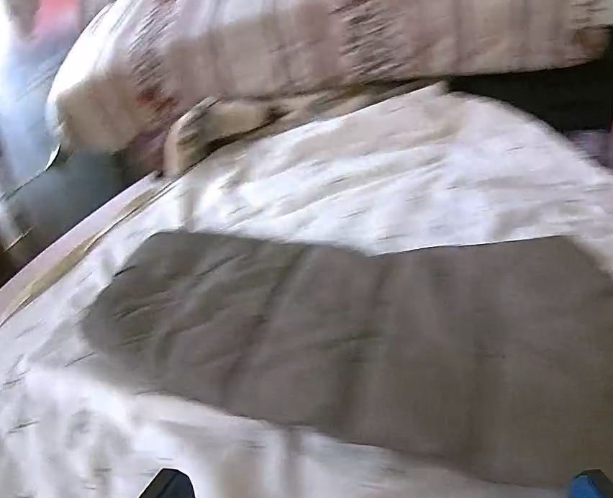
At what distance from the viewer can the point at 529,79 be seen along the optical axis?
18.71 inches

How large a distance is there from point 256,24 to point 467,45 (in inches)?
9.42

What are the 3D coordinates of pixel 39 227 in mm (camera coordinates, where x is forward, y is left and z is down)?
(765, 528, -70)

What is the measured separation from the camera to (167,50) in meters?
0.51

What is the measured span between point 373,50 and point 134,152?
0.37 m

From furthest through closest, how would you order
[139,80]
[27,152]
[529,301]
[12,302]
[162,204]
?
[27,152] → [139,80] → [162,204] → [12,302] → [529,301]

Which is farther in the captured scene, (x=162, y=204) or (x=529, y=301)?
(x=162, y=204)

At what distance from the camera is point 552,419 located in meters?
0.17

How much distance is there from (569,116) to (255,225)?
0.40 meters

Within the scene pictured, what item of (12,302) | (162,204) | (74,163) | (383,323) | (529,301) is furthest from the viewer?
(74,163)

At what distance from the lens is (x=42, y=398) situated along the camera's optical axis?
267mm

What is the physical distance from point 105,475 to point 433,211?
0.34 meters

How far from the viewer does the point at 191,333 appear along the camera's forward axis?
280 mm

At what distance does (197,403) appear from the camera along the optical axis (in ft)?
0.84

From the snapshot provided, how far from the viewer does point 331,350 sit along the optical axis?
25.0cm

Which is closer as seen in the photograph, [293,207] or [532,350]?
[532,350]

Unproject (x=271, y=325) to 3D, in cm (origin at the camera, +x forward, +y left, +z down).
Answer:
(27.8, 2.2, 4.8)

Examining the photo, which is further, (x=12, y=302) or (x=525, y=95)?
(x=525, y=95)

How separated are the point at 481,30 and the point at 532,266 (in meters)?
0.31

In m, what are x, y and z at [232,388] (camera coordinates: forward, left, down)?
(0.245, 0.045, 0.078)

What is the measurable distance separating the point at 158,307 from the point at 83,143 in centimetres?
48.2

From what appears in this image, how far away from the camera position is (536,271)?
24.9cm

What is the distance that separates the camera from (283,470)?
0.704ft
